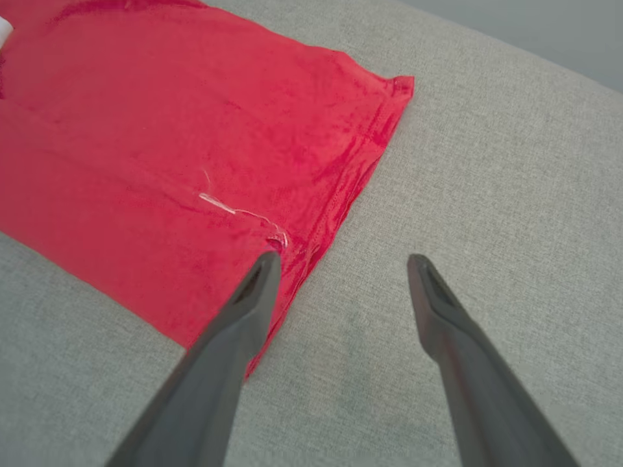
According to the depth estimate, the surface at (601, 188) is 240 millimetres from the camera.
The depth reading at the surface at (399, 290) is 211 millimetres.
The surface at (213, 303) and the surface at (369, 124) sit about 169 millimetres from each other.
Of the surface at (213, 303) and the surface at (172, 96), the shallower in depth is the surface at (213, 303).
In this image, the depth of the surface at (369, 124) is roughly 240 millimetres.
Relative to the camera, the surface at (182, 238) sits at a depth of 218 millimetres.
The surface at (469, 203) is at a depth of 229 millimetres.
